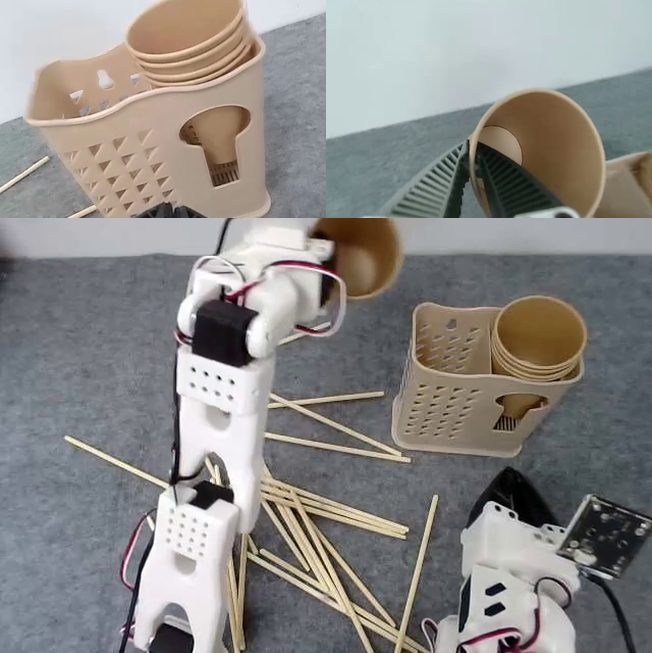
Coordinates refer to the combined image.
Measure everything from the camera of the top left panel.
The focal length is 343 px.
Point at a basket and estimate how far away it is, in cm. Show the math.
Position in the image: (148, 164)
Endpoints: (46, 138), (263, 131)
Span in pixels = sqrt((263 - 46)^2 + (138 - 131)^2) = 217 px
Real span ≈ 14.2 cm
Depth = focal length * real span / span in pixels = 343 * 14.2 / 217 = 22.4 cm
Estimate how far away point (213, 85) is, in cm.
19.9
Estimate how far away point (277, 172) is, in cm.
33.7
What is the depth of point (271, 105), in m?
0.408
